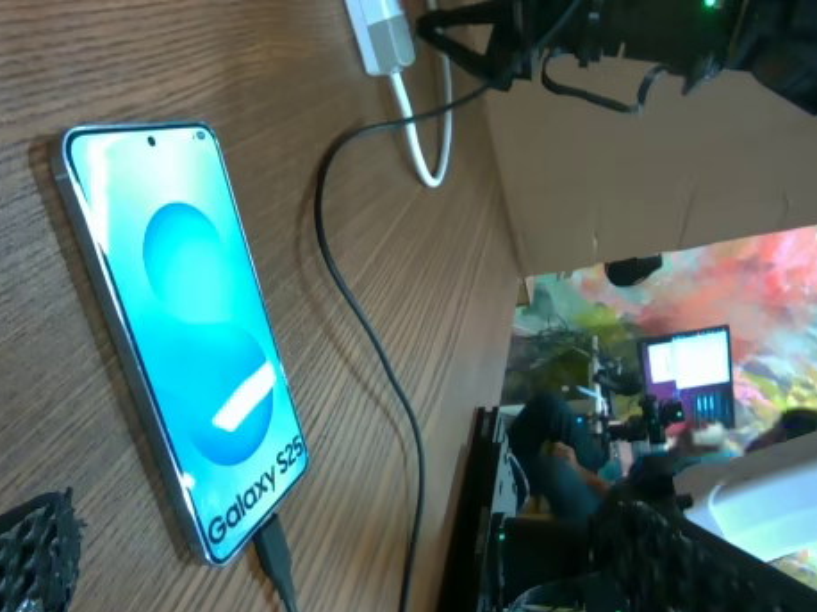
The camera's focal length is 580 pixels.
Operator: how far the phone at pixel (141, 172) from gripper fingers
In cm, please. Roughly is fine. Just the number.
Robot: 14
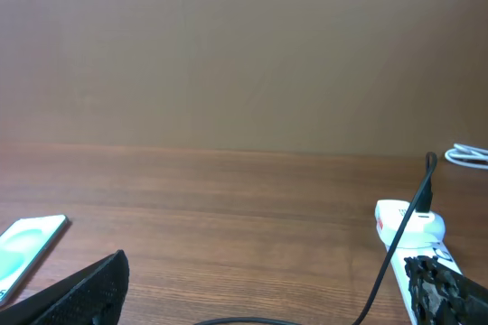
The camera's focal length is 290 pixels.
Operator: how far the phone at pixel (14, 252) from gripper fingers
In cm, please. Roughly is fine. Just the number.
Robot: 41
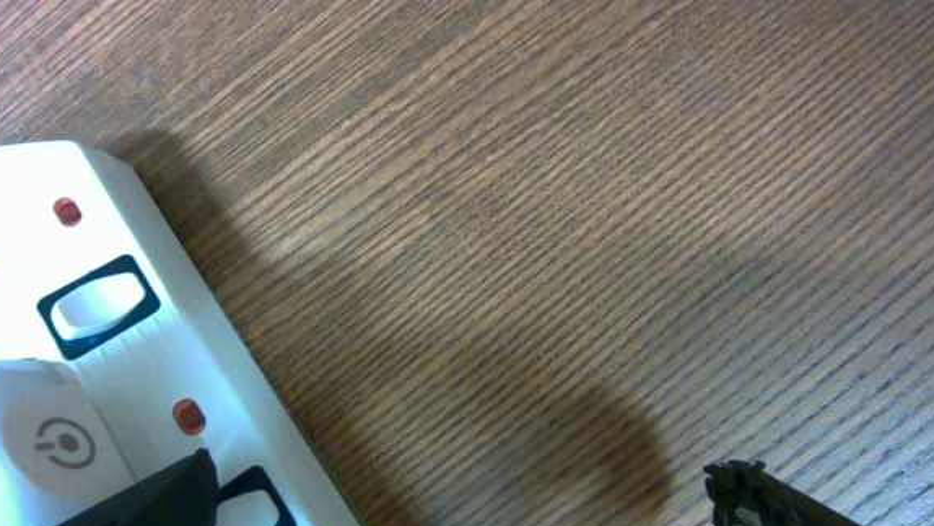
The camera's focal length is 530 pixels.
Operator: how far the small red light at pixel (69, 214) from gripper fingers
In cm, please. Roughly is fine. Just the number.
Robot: 10
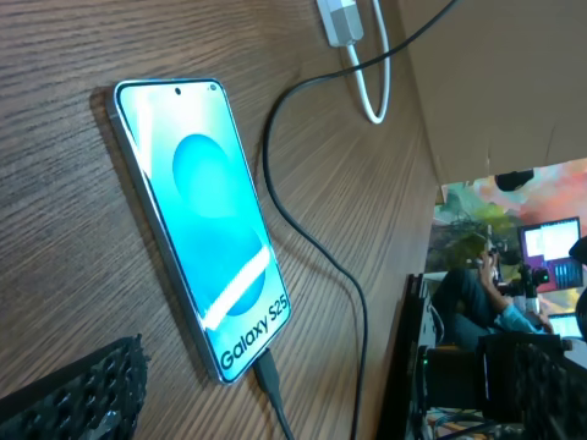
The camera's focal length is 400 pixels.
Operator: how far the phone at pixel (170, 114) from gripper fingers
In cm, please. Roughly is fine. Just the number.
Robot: 14
